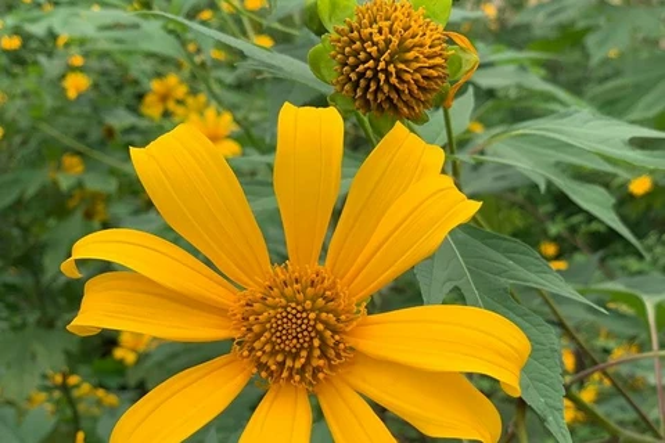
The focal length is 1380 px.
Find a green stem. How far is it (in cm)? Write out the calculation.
Location: (83, 148)
Endpoints: (36, 123), (133, 172)
Size in the image = sqrt((133 - 36)**2 + (172 - 123)**2) = 109 px
True size ~ 5.1 cm
Depth = focal length * true size / size in the image = 1380 * 5.1 / 109 = 64.6 cm
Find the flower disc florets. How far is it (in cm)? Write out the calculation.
Location: (295, 326)
Endpoints: (243, 357), (347, 294)
Size in the image = sqrt((347 - 243)**2 + (357 - 294)**2) = 122 px
True size ~ 3.1 cm
Depth = focal length * true size / size in the image = 1380 * 3.1 / 122 = 35.1 cm
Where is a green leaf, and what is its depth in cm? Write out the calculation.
Location: (261, 56)
Endpoints: (146, 13), (331, 89)
Size in the image = sqrt((331 - 146)**2 + (89 - 13)**2) = 200 px
True size ~ 5.1 cm
Depth = focal length * true size / size in the image = 1380 * 5.1 / 200 = 35.2 cm
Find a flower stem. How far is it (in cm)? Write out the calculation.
Location: (452, 146)
Endpoints: (445, 107), (459, 184)
Size in the image = sqrt((459 - 445)**2 + (184 - 107)**2) = 78 px
True size ~ 2.1 cm
Depth = focal length * true size / size in the image = 1380 * 2.1 / 78 = 37.2 cm
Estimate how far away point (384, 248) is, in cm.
33.5
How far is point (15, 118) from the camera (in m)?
0.665
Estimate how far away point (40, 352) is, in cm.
59.9
